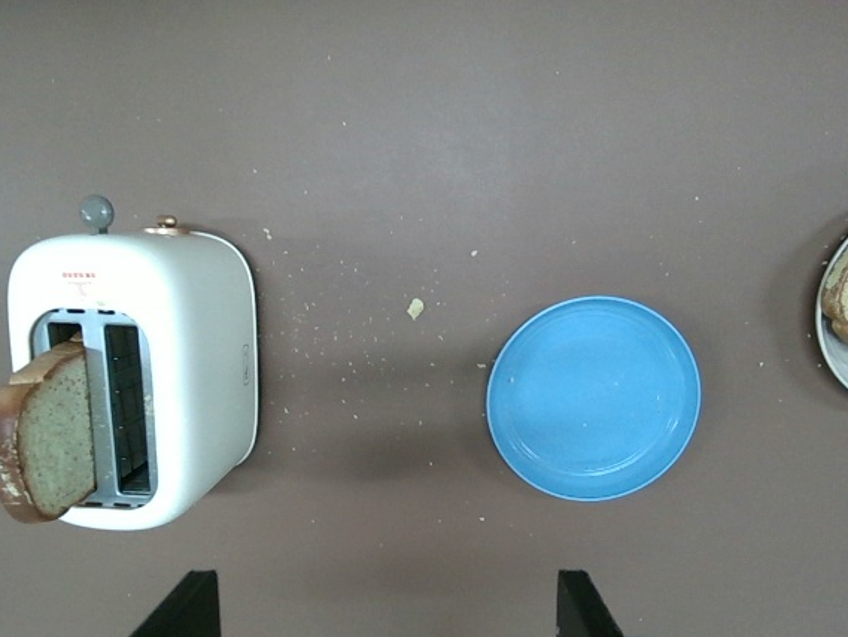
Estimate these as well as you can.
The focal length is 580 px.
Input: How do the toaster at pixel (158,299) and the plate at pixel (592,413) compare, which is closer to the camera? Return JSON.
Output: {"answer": "toaster"}
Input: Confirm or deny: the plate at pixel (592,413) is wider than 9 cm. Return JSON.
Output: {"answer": true}
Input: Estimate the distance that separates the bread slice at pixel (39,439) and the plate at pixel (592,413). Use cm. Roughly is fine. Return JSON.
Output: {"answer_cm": 45}
